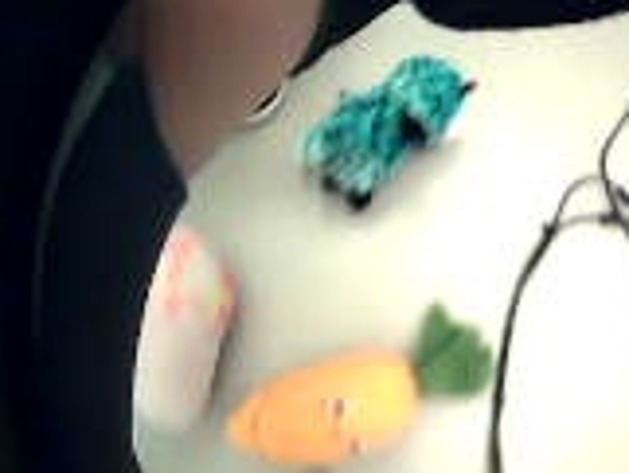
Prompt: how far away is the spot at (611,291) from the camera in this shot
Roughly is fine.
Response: 0.17 m

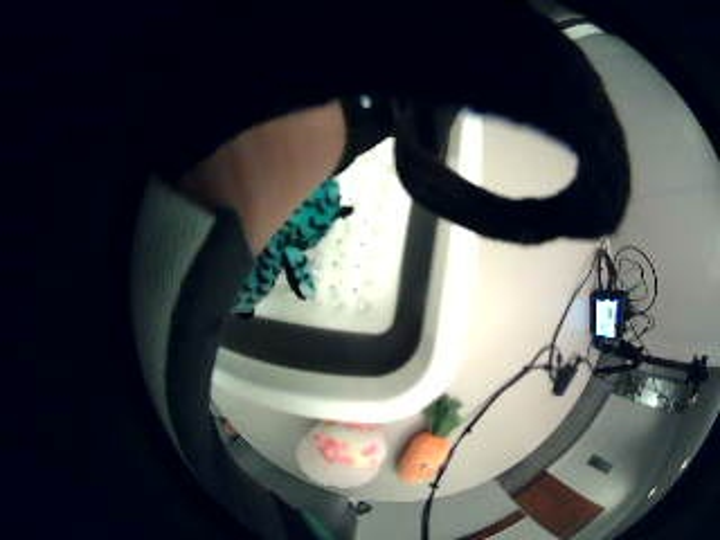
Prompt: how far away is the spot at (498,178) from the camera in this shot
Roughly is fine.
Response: 0.27 m

